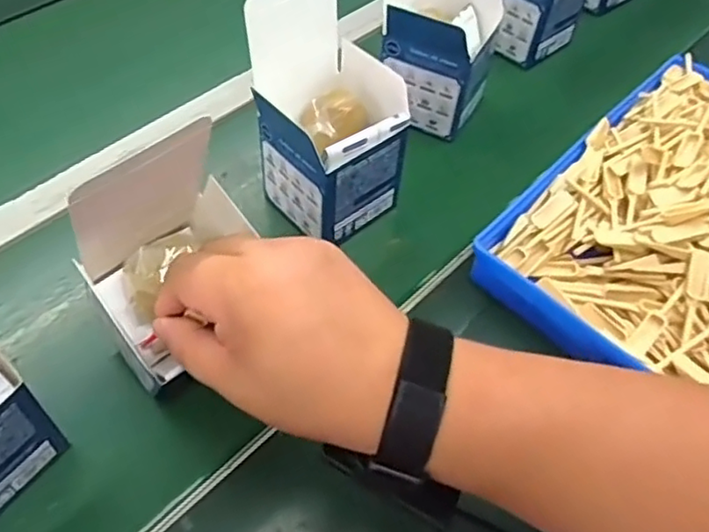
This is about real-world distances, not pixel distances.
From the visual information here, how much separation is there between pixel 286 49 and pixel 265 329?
23.7cm

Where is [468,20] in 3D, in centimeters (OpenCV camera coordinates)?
(10.4, -22.5, 56.2)

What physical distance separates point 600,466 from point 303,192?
27.0cm

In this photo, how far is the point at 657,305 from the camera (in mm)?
449

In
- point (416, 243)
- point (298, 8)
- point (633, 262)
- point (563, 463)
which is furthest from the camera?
point (416, 243)

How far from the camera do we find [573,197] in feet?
1.584

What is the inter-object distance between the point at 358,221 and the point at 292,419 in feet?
0.778

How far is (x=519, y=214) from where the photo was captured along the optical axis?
48.0cm

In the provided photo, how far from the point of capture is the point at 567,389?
29.0 cm

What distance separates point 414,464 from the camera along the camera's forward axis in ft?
0.957

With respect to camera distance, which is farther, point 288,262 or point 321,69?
point 321,69

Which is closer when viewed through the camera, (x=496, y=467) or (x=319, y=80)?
(x=496, y=467)

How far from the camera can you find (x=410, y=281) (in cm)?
55.2

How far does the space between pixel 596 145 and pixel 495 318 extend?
16.8cm

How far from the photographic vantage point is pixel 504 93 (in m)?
0.625

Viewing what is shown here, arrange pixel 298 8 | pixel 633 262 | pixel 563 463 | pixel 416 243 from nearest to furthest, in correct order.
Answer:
pixel 563 463 → pixel 298 8 → pixel 633 262 → pixel 416 243

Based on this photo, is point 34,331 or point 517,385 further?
point 34,331

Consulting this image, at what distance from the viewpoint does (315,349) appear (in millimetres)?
280

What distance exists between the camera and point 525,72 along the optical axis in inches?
25.51

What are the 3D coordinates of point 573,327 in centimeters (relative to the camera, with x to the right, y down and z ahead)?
(14.0, 3.8, 43.1)

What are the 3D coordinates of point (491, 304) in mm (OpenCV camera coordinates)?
(99, 26, 478)

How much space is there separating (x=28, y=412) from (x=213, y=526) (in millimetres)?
126

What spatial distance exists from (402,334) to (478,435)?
54 mm
